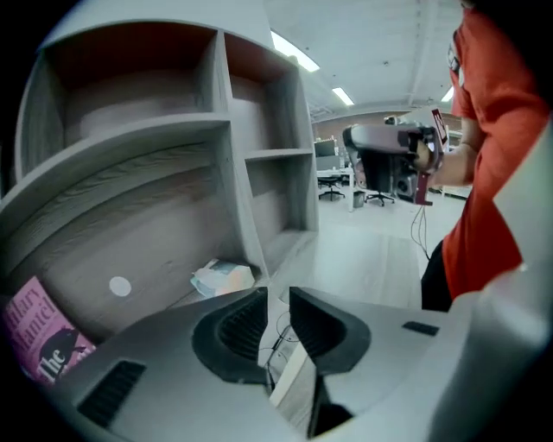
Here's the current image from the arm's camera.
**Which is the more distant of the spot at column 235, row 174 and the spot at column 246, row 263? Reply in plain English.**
It would be the spot at column 246, row 263.

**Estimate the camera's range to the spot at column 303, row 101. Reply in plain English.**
Estimated at 11.7in.

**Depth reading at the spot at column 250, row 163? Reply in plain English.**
It's roughly 14.0in from the lens.

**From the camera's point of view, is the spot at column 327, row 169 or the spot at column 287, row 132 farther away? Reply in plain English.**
My answer is the spot at column 327, row 169.

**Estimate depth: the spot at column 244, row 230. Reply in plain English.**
Roughly 10.8in.

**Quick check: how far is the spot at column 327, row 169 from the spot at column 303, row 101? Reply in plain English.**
roughly 87.2in

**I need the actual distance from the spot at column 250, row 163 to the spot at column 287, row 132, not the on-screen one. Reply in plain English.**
That's roughly 6.7in.

